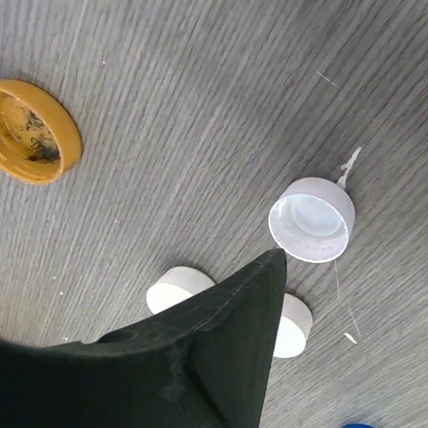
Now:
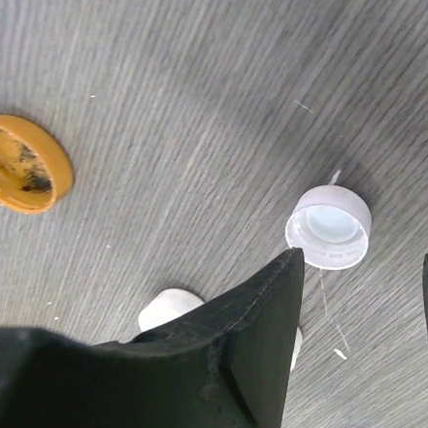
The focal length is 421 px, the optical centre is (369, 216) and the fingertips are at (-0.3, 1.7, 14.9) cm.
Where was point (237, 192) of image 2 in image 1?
[252, 168]
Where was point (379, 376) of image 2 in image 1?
[390, 361]
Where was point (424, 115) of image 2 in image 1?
out of view
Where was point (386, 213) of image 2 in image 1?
[407, 193]
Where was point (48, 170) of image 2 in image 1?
[55, 139]
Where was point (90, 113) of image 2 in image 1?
[101, 80]
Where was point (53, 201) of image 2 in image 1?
[61, 172]
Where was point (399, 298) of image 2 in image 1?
[414, 283]
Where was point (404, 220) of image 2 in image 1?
[425, 202]
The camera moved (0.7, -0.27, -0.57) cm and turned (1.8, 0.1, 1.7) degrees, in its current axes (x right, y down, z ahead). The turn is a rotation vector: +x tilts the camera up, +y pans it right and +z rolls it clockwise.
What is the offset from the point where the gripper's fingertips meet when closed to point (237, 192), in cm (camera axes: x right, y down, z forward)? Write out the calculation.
Match in image 1: (252, 168)
Lens distortion: small
Without the rotation = (252, 168) rotated by (-1.8, -0.1, -1.7) degrees = (250, 185)
Shift in x = 250 − 237 = 13 px
Pixels from centre = 250 − 369 = -119 px
Depth = (focal length × move right − pixels from centre × move ahead) ÷ shift = (421 × 0.7 − (-119) × (-0.57)) ÷ 13 = (294.7 − 67.83) ÷ 13 = 226.87 ÷ 13 = 17.5 cm
Right of the camera = (x − centre x) × depth ÷ focal length = (237 − 369) × 17.5 ÷ 421 = -5.5 cm
Down from the camera = (y − centre y) × depth ÷ focal length = (192 − 216) × 17.5 ÷ 421 = -1.0 cm
From the fingertips = (right, down, depth) − fingertips = (-5.5, -1.0, 17.5) − (-0.3, 1.7, 14.9) = (-5.2, -2.7, 2.6) cm
Would closing now pinch that exact spot? no
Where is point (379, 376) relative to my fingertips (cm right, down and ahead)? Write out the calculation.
Match in image 1: (390, 361)
Lens distortion: small
Without the rotation = (390, 361) rotated by (-1.8, -0.1, -1.7) degrees = (394, 375)
Shift in x = 394 − 379 = 15 px
Pixels from centre = 394 − 369 = 25 px
Depth = (focal length × move right − pixels from centre × move ahead) ÷ shift = (421 × 0.7 − 25 × (-0.57)) ÷ 15 = (294.7 − (-14.25)) ÷ 15 = 308.95 ÷ 15 = 20.6 cm
Right of the camera = (x − centre x) × depth ÷ focal length = (379 − 369) × 20.6 ÷ 421 = 0.5 cm
Down from the camera = (y − centre y) × depth ÷ focal length = (376 − 216) × 20.6 ÷ 421 = 7.8 cm
From the fingertips = (right, down, depth) − fingertips = (0.5, 7.8, 20.6) − (-0.3, 1.7, 14.9) = (0.8, 6.1, 5.7) cm
Would closing now pinch that exact spot? no
